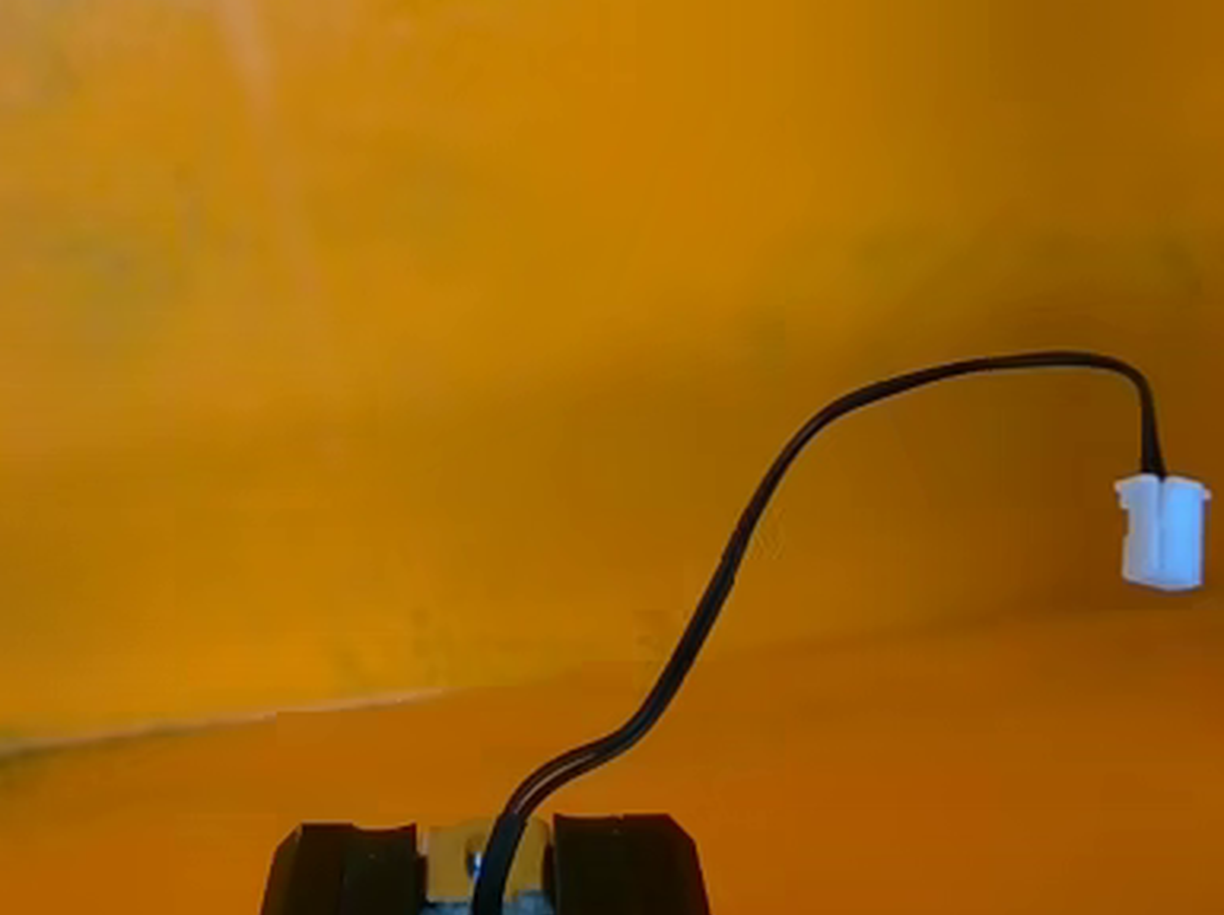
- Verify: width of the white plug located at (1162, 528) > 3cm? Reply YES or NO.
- NO
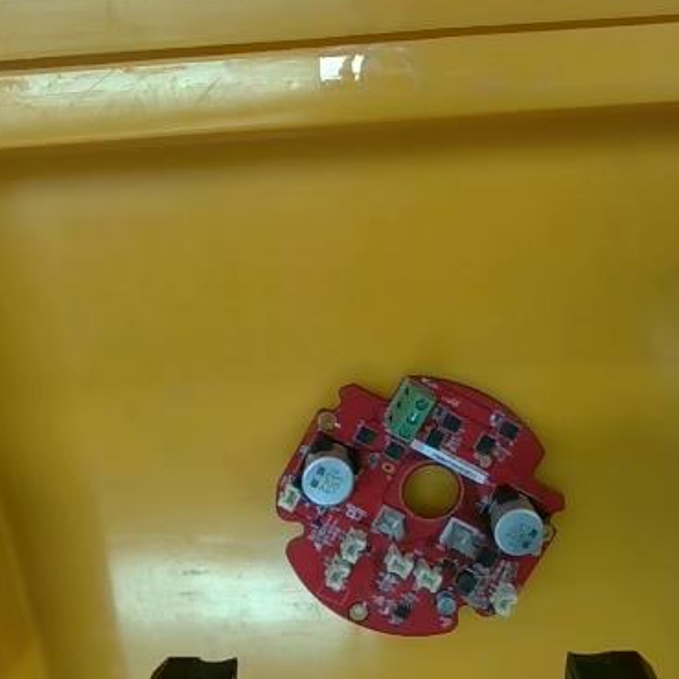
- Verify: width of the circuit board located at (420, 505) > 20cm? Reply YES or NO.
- NO
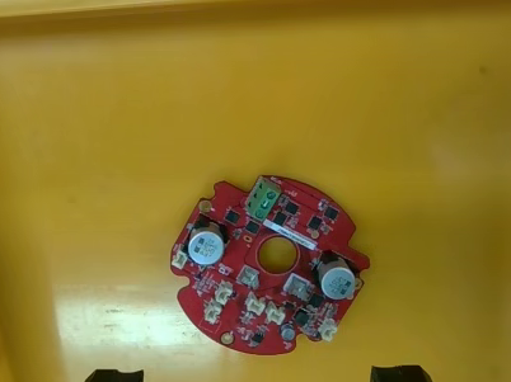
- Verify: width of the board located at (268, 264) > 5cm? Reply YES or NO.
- YES
